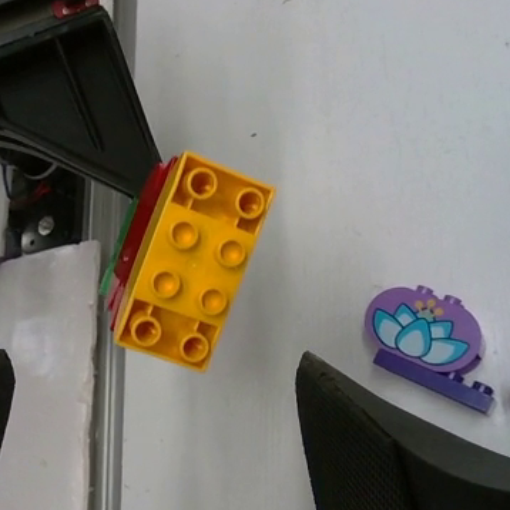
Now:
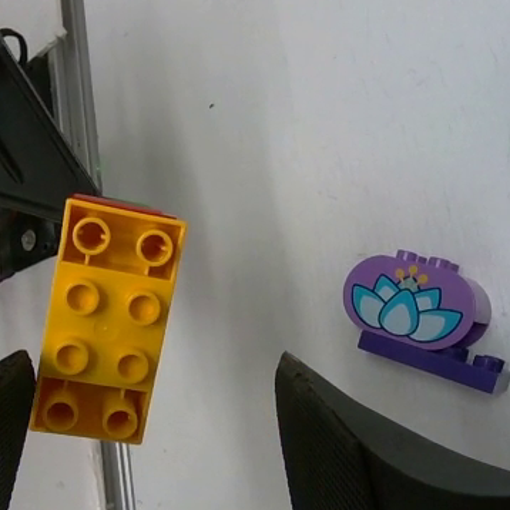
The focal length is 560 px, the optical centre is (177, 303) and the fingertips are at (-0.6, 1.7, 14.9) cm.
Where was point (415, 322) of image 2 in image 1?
[427, 347]
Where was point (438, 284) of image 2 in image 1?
[451, 317]
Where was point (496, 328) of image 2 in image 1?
[488, 363]
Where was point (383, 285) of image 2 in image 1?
[403, 312]
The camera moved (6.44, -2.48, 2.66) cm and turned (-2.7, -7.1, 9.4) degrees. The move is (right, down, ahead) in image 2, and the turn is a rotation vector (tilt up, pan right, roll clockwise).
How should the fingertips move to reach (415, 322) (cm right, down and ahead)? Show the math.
Match in image 1: (427, 347)
Lens distortion: small
Without the rotation = (427, 347) rotated by (2.7, 7.1, -9.4) degrees = (517, 273)
Shift in x = 517 - 415 = 102 px
Pixels from centre = 517 - 177 = 340 px
Depth = (focal length · move right - pixels from centre · move ahead) / shift = (560 · 6.44 - 340 · 2.66) / 102 = (3606.4 - 904.4) / 102 = 2702 / 102 = 26.5 cm
Right of the camera = (x - centre x) · depth / focal length = (415 - 177) · 26.5 / 560 = 11.3 cm
Down from the camera = (y - centre y) · depth / focal length = (322 - 303) · 26.5 / 560 = 0.9 cm
Offset = (right, down, depth) - fingertips = (11.3, 0.9, 26.5) - (-0.6, 1.7, 14.9) = (11.9, -0.8, 11.6) cm
Would the fingertips close on that exact spot? no
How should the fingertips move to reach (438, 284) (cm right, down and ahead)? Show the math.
Match in image 1: (451, 317)
Lens distortion: small
Without the rotation = (451, 317) rotated by (2.7, 7.1, -9.4) degrees = (540, 236)
Shift in x = 540 - 438 = 102 px
Pixels from centre = 540 - 177 = 363 px
Depth = (focal length · move right - pixels from centre · move ahead) / shift = (560 · 6.44 - 363 · 2.66) / 102 = (3606.4 - 965.58) / 102 = 2640.82 / 102 = 25.9 cm
Right of the camera = (x - centre x) · depth / focal length = (438 - 177) · 25.9 / 560 = 12.1 cm
Down from the camera = (y - centre y) · depth / focal length = (284 - 303) · 25.9 / 560 = -0.9 cm
Offset = (right, down, depth) - fingertips = (12.1, -0.9, 25.9) - (-0.6, 1.7, 14.9) = (12.7, -2.6, 11.0) cm
Would the fingertips close on that exact spot? no
